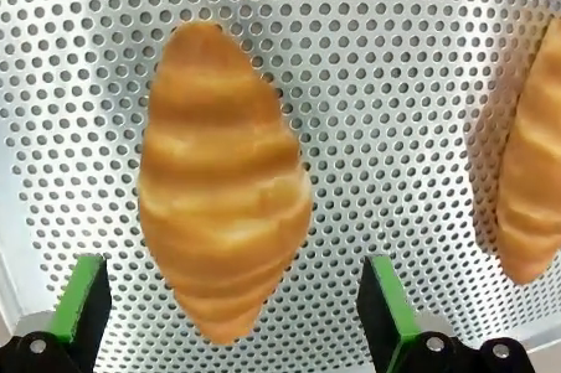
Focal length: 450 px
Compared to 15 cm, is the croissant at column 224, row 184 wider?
no
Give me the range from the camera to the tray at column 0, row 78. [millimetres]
about 179 mm
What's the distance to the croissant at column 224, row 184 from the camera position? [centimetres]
about 15.5 cm
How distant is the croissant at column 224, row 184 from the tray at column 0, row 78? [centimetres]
about 11.0 cm
